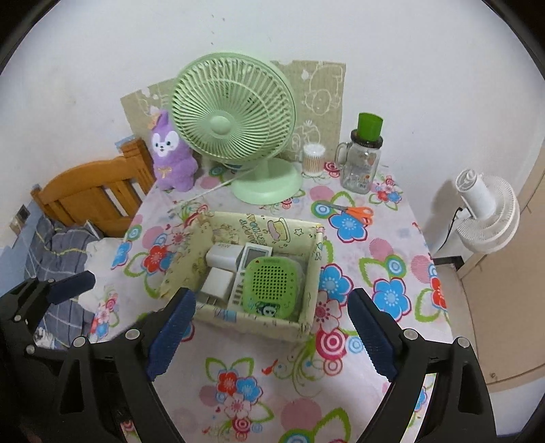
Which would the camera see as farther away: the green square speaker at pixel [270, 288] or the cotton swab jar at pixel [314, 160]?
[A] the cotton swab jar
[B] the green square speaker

A

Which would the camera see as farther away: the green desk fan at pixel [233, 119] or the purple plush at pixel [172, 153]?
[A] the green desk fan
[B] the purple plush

B

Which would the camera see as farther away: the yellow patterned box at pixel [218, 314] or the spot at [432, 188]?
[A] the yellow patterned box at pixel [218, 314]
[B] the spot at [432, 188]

B

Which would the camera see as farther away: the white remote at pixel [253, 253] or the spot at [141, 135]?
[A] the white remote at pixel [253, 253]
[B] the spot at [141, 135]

B

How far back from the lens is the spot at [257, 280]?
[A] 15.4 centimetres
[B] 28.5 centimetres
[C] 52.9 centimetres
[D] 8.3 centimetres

B

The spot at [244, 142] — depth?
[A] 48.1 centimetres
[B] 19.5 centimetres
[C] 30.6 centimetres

C

